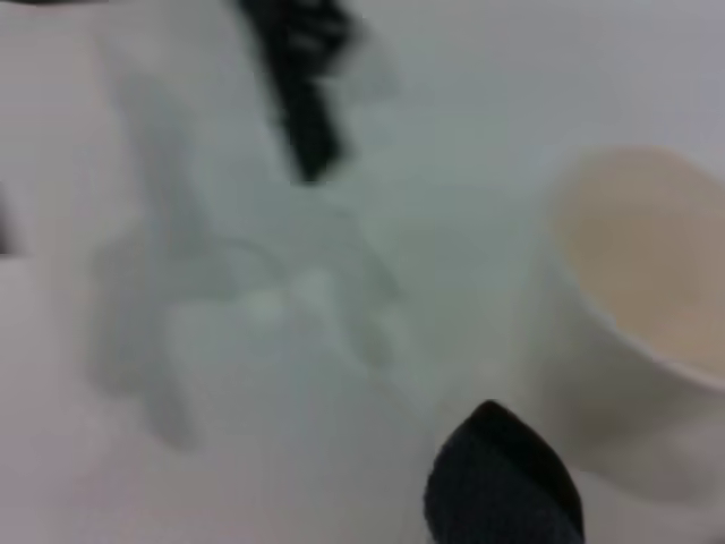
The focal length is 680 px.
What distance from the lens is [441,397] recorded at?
252 mm

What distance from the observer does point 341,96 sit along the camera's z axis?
12.95 inches

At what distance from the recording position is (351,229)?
0.287m

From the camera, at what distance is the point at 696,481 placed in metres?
0.254

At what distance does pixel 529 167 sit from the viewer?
1.074 ft

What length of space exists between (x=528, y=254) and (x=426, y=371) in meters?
0.077

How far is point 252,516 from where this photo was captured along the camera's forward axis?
218 mm

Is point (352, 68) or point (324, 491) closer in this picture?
point (324, 491)

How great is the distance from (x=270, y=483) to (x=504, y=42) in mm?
268

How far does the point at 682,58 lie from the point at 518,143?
0.461ft

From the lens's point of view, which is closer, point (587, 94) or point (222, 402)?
point (222, 402)

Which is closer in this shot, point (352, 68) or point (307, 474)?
point (307, 474)

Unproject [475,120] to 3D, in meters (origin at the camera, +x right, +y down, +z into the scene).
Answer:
(0.051, -0.075, 0.337)

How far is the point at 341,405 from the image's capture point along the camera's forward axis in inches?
9.59

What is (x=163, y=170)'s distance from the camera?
0.934 ft

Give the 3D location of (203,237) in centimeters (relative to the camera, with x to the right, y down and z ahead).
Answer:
(-6.6, -1.4, 27.1)

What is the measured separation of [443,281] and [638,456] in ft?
0.319

